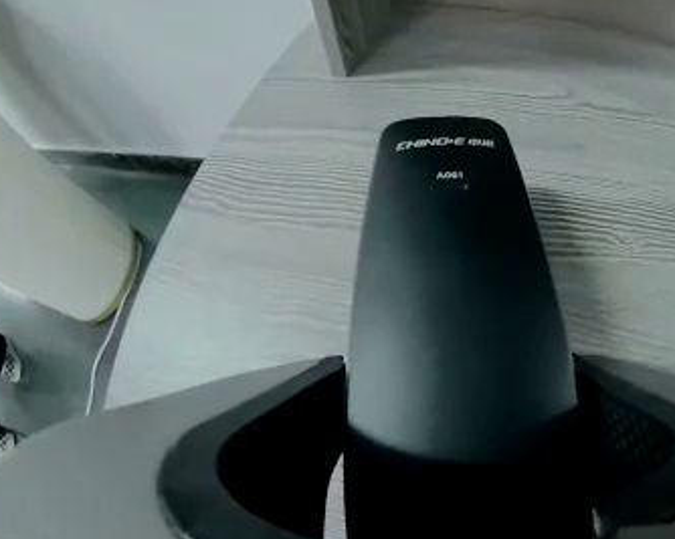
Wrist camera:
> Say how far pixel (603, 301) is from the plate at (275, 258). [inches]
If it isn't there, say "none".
none
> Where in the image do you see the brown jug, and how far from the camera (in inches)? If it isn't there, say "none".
none
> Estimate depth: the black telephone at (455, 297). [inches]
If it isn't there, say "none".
4
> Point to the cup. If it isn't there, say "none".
none
